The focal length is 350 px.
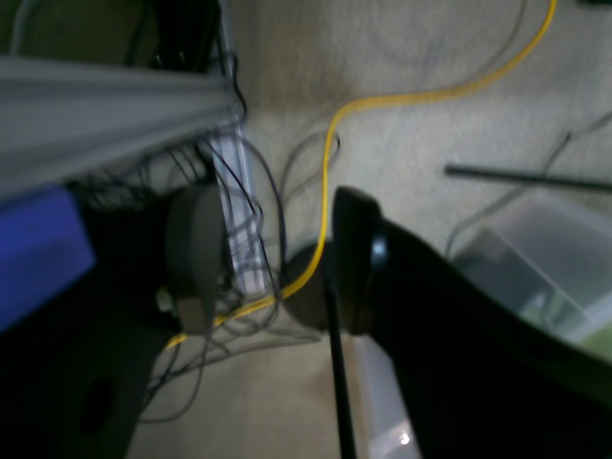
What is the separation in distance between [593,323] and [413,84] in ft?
1.443

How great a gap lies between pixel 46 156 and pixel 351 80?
1.794 ft

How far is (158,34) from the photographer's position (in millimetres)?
583

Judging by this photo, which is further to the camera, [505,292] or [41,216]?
[505,292]

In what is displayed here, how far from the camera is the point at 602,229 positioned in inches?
21.93

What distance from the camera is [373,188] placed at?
702mm

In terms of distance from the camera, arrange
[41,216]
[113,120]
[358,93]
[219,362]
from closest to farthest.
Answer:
[41,216]
[113,120]
[358,93]
[219,362]

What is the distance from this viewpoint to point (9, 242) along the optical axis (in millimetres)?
135

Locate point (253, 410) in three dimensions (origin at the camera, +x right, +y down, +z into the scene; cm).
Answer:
(-14.8, 49.7, 95.0)

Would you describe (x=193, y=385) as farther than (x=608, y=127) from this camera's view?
Yes

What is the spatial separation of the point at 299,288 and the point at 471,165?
0.419m

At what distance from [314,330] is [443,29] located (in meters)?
0.652

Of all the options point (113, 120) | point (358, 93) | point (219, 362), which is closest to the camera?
point (113, 120)

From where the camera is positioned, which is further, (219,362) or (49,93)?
(219,362)

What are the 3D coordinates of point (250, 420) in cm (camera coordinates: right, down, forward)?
(-15.8, 53.5, 96.6)

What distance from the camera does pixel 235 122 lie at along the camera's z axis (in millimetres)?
616

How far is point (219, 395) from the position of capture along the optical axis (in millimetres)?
932

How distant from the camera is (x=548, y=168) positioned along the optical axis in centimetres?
69.0

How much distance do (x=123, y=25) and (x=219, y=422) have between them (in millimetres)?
989

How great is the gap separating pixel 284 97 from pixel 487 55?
34.7 cm

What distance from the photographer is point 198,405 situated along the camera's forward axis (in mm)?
946

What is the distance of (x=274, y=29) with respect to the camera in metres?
0.589

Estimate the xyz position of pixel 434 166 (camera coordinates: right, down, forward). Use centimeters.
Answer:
(23.9, -11.8, 68.6)
